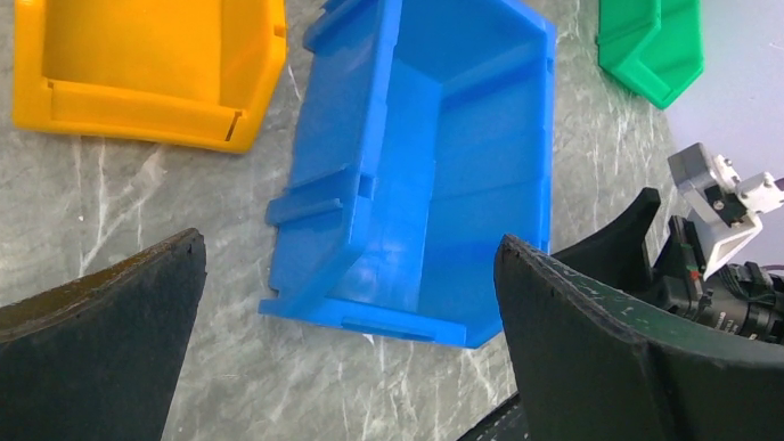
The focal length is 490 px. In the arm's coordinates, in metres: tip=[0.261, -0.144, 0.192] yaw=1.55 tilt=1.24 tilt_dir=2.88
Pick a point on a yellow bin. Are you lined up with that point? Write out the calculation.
Yellow bin: at (150, 15)
Going straight down, the gripper lands at: (183, 278)
Error right in the image ~ -0.040 m
Error up in the image ~ 0.159 m
Image right, in the arm's axes = (cos(yaw), sin(yaw)) = (cos(1.55), sin(1.55)) = (0.021, 1.000)
Image up, in the arm's axes = (-sin(yaw), cos(yaw)) = (-1.000, 0.021)
Move = error right * image right + error up * image up = -0.040 * (0.021, 1.000) + 0.159 * (-1.000, 0.021) = (-0.160, -0.037) m
Goal = tip + move = (0.261, -0.144) + (-0.160, -0.037) = (0.101, -0.181) m
Distance to move = sqrt((-0.160)**2 + (-0.037)**2) = 0.164 m
Lined up (within 0.02 m)? 0.164 >= 0.02, so no
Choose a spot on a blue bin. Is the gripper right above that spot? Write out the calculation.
Blue bin: at (422, 169)
Going straight down, the gripper lands at: (183, 278)
Error right in the image ~ 0.184 m
Error up in the image ~ 0.102 m
Image right, in the arm's axes = (cos(yaw), sin(yaw)) = (cos(1.55), sin(1.55)) = (0.021, 1.000)
Image up, in the arm's axes = (-sin(yaw), cos(yaw)) = (-1.000, 0.021)
Move = error right * image right + error up * image up = 0.184 * (0.021, 1.000) + 0.102 * (-1.000, 0.021) = (-0.098, 0.186) m
Goal = tip + move = (0.261, -0.144) + (-0.098, 0.186) = (0.163, 0.042) m
Distance to move = sqrt((-0.098)**2 + 0.186**2) = 0.210 m
Lined up (within 0.02 m)? 0.210 >= 0.02, so no
